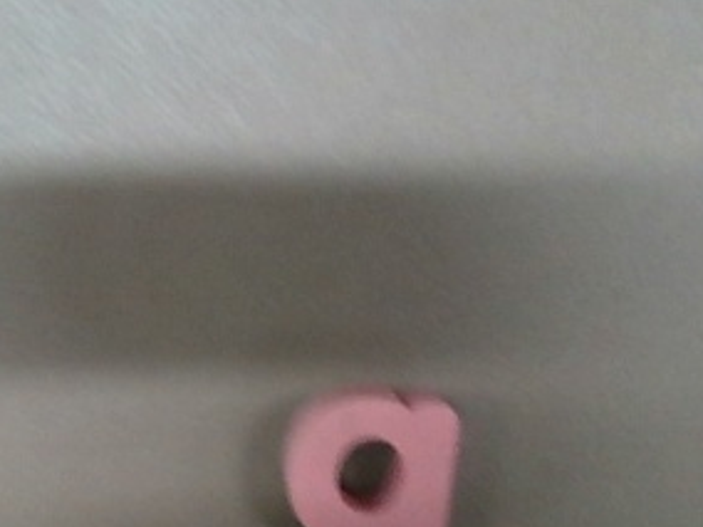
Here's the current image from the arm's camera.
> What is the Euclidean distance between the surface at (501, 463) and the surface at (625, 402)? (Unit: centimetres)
around 2.2 centimetres
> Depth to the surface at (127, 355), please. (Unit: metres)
around 0.141 metres
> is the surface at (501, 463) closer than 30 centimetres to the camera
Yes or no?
yes
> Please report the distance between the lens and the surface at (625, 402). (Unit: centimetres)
around 15.5 centimetres
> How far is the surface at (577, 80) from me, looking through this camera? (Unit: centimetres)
around 14.6 centimetres
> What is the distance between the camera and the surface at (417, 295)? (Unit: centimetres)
around 14.7 centimetres
